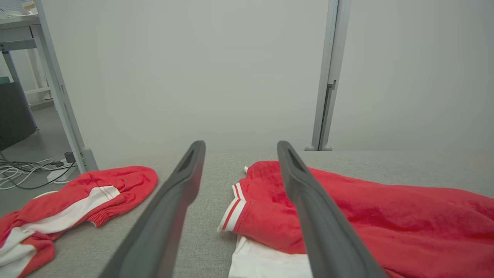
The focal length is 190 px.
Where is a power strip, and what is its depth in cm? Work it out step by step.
Position in the image: (55, 173)
Endpoints: (47, 177), (71, 173)
Size in pixels = sqrt((71 - 47)^2 + (177 - 173)^2) = 24 px
True size ≈ 12.7 cm
Distance from the camera = focal length * true size / size in pixels = 190 * 12.7 / 24 = 100.5 cm
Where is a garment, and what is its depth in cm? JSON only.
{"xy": [105, 192], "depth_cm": 28.5}
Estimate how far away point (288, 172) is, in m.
0.083
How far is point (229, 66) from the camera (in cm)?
65.9
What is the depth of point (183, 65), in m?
0.659
